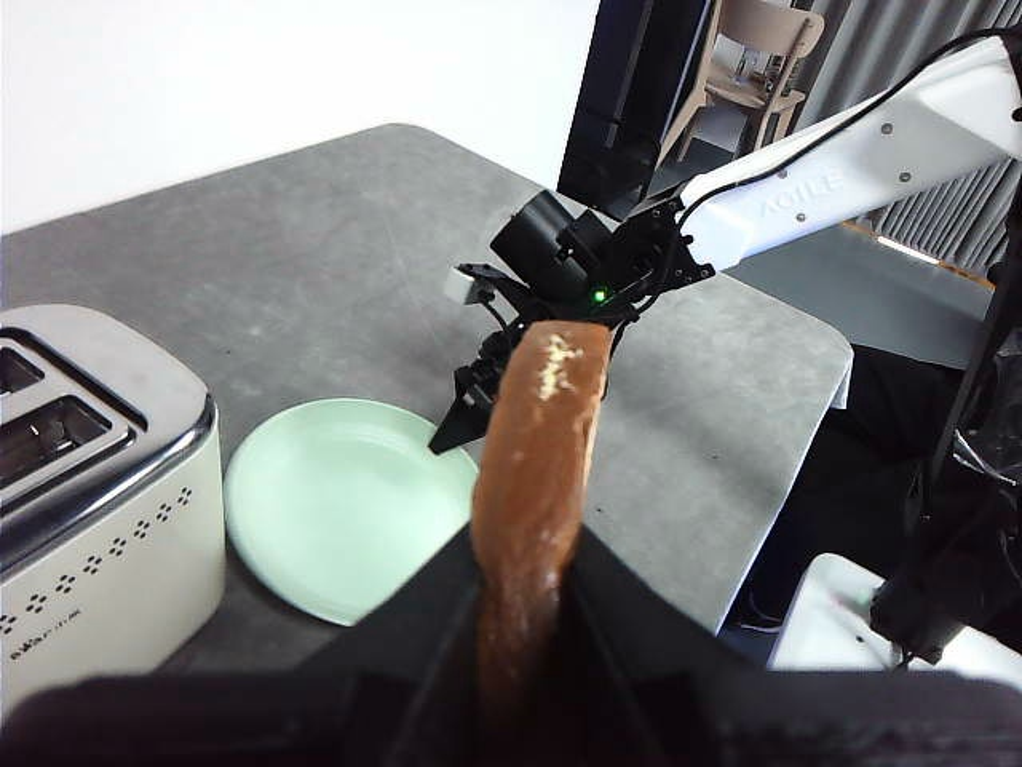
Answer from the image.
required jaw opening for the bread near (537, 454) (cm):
1.5
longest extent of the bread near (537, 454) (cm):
6.1
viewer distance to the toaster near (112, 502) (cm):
32.8
